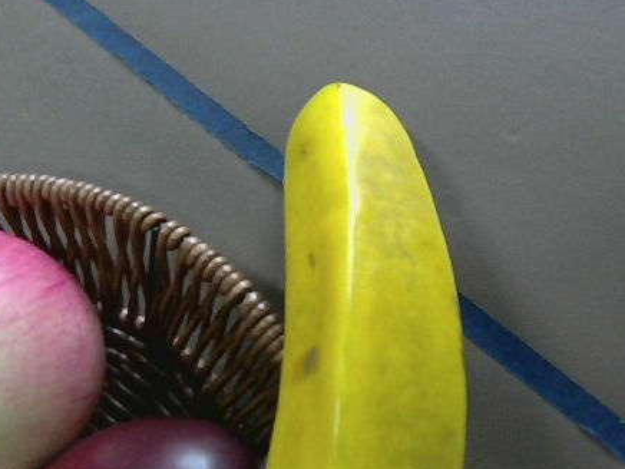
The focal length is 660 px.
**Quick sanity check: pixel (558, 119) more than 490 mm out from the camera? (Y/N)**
N

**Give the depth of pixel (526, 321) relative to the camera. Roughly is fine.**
213 mm

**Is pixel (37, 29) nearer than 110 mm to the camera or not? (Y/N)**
N

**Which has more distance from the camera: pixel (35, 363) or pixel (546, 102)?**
Pixel (546, 102)

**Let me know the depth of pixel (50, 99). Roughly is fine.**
253 mm

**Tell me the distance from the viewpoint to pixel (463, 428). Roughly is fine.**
156 mm

